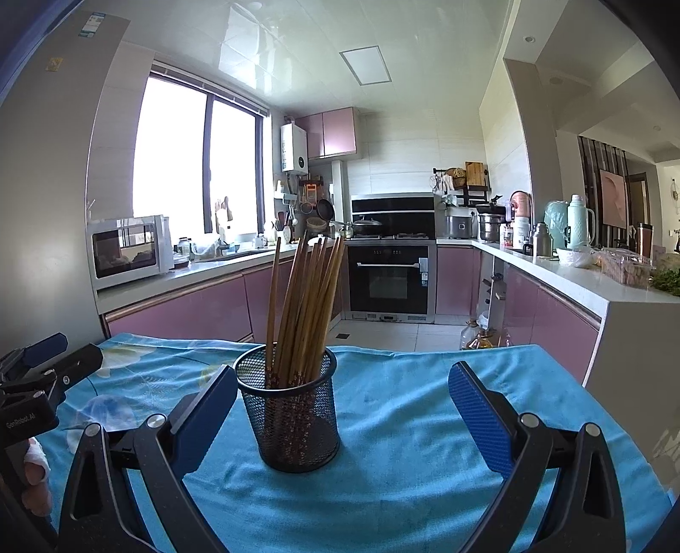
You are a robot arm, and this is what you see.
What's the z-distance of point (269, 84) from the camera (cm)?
170.2 cm
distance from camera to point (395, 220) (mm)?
2596 mm
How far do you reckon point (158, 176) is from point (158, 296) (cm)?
104.5 cm
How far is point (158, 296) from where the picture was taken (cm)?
74.8 cm
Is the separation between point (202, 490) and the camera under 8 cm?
no
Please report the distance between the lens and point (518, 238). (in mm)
1352 mm
